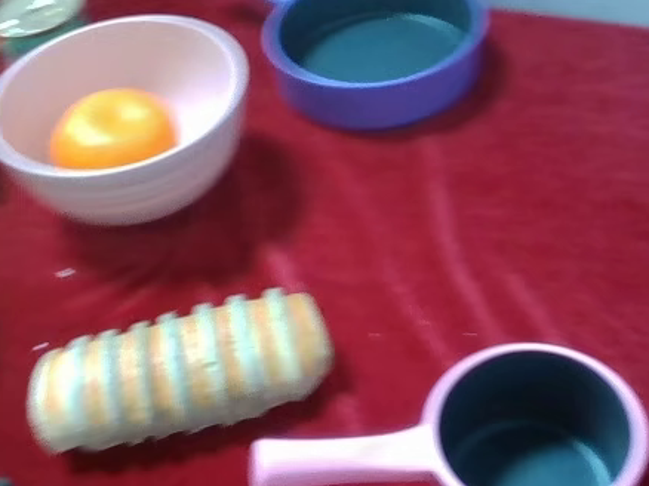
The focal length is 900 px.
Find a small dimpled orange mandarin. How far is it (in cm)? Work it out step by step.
Position in the image: (119, 126)
Endpoints: (50, 138), (169, 118)
Apparent size = √((169 - 50)² + (138 - 118)²) = 121 px
Real size ≈ 6.9 cm
Distance from the camera = focal length × real size / apparent size = 900 × 6.9 / 121 = 51.3 cm
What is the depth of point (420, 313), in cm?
47.9
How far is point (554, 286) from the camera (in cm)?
48.3
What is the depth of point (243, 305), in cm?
44.8
